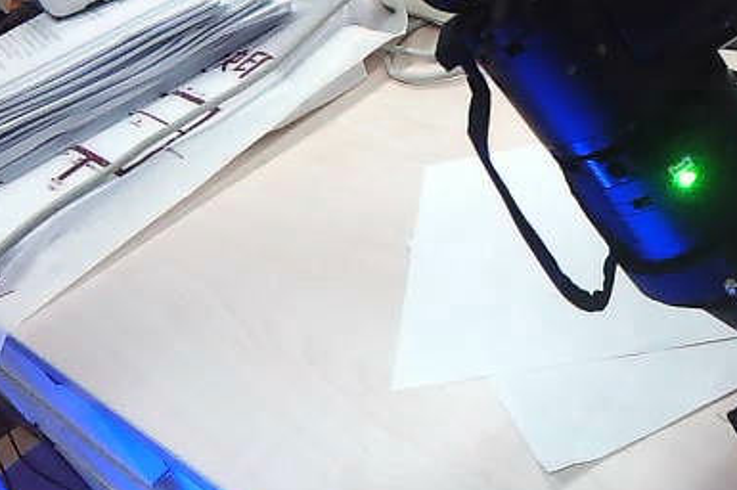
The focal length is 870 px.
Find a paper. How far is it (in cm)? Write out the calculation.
Location: (577, 412)
Edges: (518, 424), (728, 393)
Span in pixels = sqrt((728 - 518)**2 + (424 - 393)**2) = 212 px
Physical span ~ 9.7 cm
Depth = focal length * physical span / span in pixels = 870 * 9.7 / 212 = 39.8 cm
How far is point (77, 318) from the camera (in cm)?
56.4
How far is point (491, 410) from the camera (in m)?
0.42
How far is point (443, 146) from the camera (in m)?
0.62
